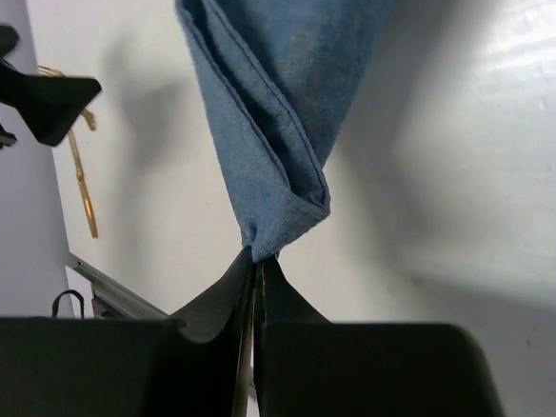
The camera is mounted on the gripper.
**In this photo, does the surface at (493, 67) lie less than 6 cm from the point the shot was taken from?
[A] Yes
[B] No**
B

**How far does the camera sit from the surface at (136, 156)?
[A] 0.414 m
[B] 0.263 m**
A

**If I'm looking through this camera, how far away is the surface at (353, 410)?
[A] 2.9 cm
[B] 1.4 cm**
A

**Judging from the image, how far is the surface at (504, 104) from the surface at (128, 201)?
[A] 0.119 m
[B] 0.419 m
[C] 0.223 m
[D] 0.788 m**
B

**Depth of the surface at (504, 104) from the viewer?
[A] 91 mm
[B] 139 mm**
B

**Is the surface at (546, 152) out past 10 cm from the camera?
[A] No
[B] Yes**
B

